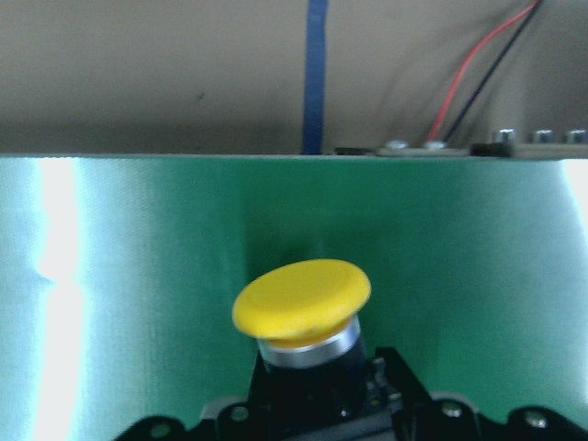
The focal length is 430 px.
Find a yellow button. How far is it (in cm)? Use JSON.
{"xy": [299, 303], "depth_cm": 12.5}
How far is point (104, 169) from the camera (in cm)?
14.3
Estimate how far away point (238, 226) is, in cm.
15.2
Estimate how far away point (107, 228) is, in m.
0.147
